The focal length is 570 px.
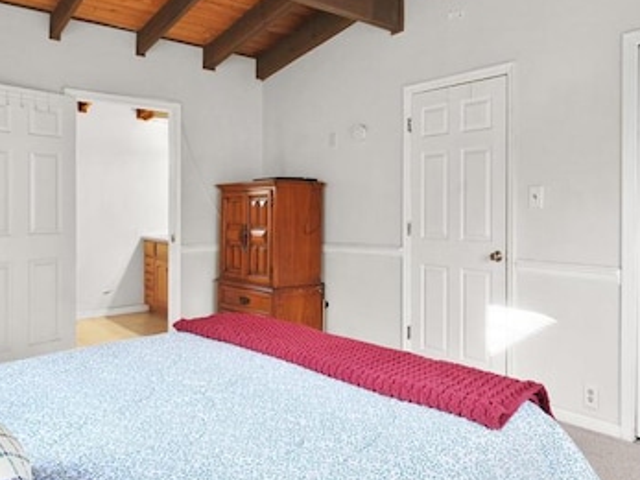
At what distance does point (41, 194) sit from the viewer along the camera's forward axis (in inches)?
164

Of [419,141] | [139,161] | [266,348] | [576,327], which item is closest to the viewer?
[266,348]

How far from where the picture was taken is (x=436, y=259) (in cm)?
377

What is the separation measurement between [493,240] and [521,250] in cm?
21

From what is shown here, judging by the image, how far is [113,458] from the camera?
1332 mm

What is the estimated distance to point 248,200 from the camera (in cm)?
456

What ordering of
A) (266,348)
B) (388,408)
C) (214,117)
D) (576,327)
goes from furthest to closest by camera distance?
(214,117), (576,327), (266,348), (388,408)

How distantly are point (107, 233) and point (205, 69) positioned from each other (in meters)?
2.41

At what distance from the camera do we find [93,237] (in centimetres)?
633

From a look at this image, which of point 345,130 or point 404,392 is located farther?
point 345,130

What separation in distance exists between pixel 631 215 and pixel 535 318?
825 mm

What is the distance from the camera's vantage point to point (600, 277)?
2.87 metres

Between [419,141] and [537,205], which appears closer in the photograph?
[537,205]

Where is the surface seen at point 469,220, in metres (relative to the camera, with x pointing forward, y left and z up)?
(3.54, -0.97, 0.13)

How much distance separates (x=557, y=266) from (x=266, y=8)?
8.95 ft

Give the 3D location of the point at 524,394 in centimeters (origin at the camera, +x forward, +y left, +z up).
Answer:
(156, -58, -43)

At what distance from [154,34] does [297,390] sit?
350 centimetres

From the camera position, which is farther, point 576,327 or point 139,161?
point 139,161

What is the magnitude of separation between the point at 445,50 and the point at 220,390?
2752 mm

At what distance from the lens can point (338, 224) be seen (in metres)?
4.51

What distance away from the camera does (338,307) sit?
453 cm

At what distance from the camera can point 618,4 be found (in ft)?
8.90

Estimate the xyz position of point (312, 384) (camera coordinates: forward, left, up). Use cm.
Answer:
(178, 1, -44)
